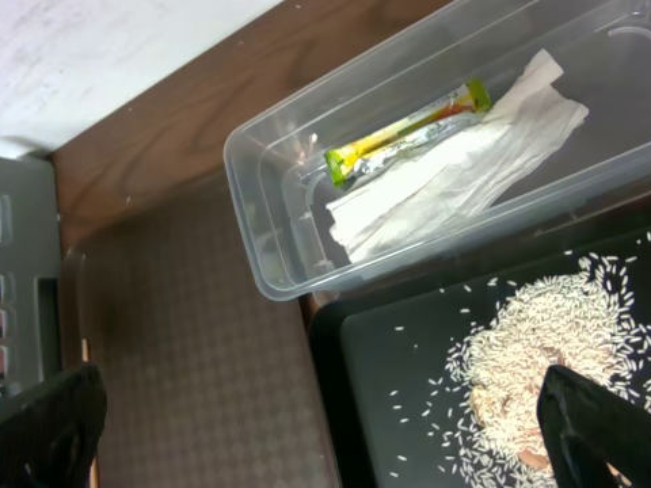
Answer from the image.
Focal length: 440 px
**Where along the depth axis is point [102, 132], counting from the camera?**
53.6 centimeters.

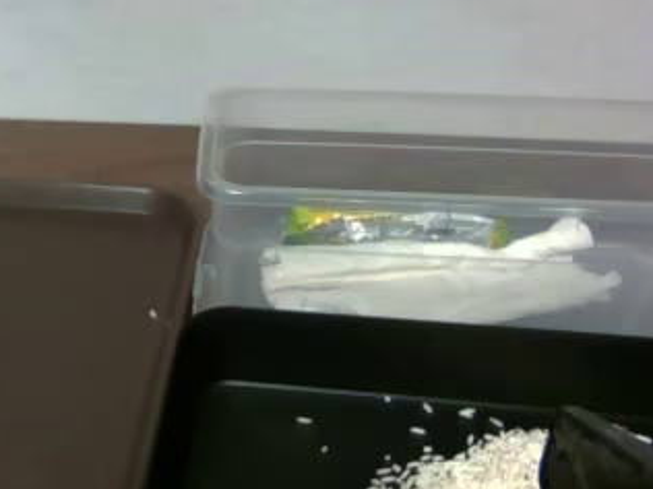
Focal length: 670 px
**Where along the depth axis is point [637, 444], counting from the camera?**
9.2 centimeters.

